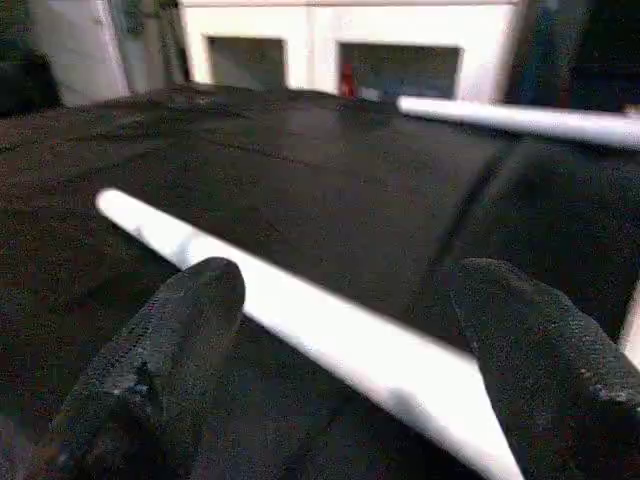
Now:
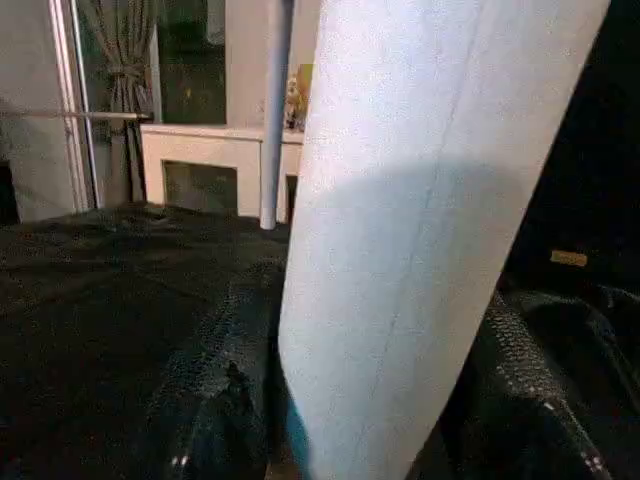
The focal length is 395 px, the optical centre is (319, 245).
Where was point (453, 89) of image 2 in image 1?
out of view
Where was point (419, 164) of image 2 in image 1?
out of view
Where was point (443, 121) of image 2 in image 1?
out of view
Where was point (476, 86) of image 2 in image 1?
out of view
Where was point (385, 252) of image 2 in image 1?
out of view
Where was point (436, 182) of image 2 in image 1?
out of view
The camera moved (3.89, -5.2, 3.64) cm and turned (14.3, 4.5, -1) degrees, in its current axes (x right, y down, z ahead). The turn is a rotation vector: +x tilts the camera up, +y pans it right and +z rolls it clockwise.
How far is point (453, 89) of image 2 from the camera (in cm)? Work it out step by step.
Same point in image 1: out of view, so can't triangulate
Depth by eye ≈ 5.1 cm
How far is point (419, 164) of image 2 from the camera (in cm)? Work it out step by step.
Same point in image 1: out of view, so can't triangulate
Depth by eye ≈ 5.5 cm
